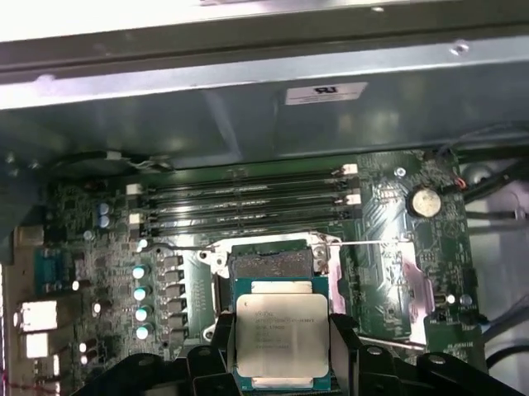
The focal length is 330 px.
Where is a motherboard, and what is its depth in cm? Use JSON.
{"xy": [140, 257], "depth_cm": 23.5}
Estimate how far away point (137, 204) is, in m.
0.221
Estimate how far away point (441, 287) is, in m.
0.230
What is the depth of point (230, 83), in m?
0.090
